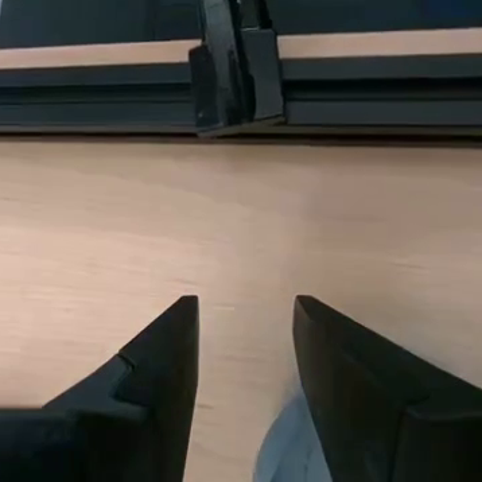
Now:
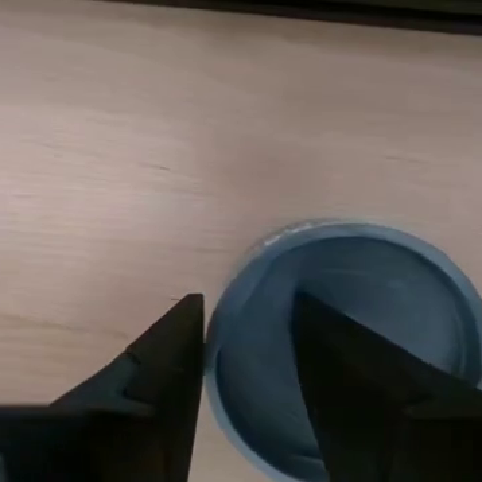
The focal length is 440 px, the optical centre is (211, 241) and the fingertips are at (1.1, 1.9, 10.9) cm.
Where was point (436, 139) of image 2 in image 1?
[444, 246]
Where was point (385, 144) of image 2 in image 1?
[395, 255]
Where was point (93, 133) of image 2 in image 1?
[134, 255]
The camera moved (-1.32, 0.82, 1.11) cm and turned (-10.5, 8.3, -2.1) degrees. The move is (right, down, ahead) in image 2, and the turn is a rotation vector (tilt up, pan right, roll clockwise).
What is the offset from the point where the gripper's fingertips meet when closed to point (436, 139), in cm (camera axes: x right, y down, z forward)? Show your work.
Match in image 1: (444, 246)
Lens distortion: small
Without the rotation = (444, 246) rotated by (10.5, -8.3, 2.1) degrees = (371, 174)
Disparity in x = 371 - 436 = -65 px
Pixels from centre = 371 - 211 = 160 px
Depth = (focal length × move right - pixels from centre × move ahead) / disparity = (440 × (-1.32) - 160 × 1.11) / (-65) = (-580.8 - 177.6) / (-65) = -758.4 / (-65) = 11.7 cm
Right of the camera = (x - centre x) × depth / focal length = (436 - 211) × 11.7 / 440 = 6.0 cm
Down from the camera = (y - centre y) × depth / focal length = (139 - 241) × 11.7 / 440 = -2.7 cm
From the fingertips = (right, down, depth) - fingertips = (6.0, -2.7, 11.7) - (1.1, 1.9, 10.9) = (4.9, -4.6, 0.8) cm
Would closing now pinch that exact spot? no
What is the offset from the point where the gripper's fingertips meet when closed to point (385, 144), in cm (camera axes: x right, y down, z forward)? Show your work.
Match in image 1: (395, 255)
Lens distortion: small
Without the rotation = (395, 255) rotated by (10.5, -8.3, 2.1) degrees = (326, 180)
Disparity in x = 326 - 385 = -59 px
Pixels from centre = 326 - 211 = 115 px
Depth = (focal length × move right - pixels from centre × move ahead) / disparity = (440 × (-1.32) - 115 × 1.11) / (-59) = (-580.8 - 127.65) / (-59) = -708.45 / (-59) = 12.0 cm
Right of the camera = (x - centre x) × depth / focal length = (385 - 211) × 12.0 / 440 = 4.7 cm
Down from the camera = (y - centre y) × depth / focal length = (144 - 241) × 12.0 / 440 = -2.6 cm
From the fingertips = (right, down, depth) - fingertips = (4.7, -2.6, 12.0) - (1.1, 1.9, 10.9) = (3.6, -4.5, 1.1) cm
Would closing now pinch that exact spot? no
